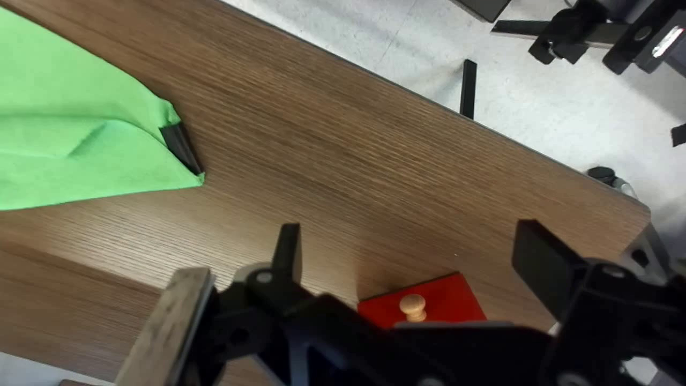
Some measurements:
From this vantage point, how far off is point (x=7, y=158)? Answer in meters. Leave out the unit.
0.373
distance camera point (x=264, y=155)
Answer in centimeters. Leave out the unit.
36.0
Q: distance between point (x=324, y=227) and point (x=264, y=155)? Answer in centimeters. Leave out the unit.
9.2
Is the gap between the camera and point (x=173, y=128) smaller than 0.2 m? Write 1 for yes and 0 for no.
0
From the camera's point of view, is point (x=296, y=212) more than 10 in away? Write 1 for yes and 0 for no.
1
